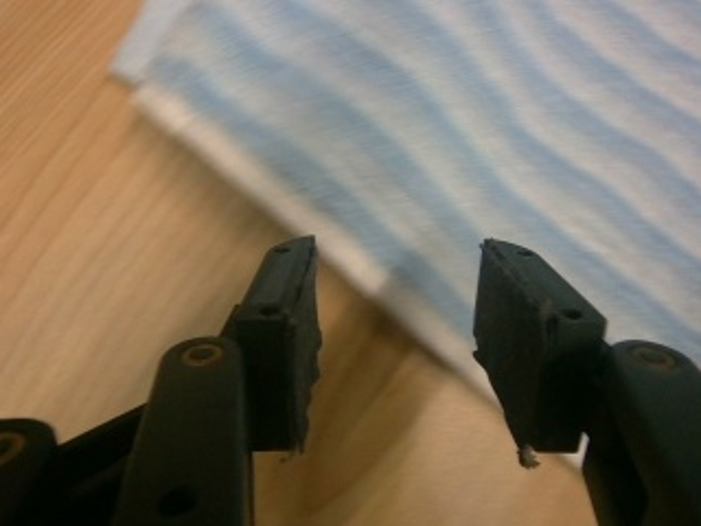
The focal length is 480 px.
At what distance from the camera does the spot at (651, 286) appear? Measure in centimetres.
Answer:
15.1 cm
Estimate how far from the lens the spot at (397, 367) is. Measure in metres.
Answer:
0.142 m
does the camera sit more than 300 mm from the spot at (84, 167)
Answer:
no
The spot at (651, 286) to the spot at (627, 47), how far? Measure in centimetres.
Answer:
7.8 cm
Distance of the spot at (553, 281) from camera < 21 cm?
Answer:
yes
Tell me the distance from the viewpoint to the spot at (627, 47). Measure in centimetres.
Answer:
15.4 cm
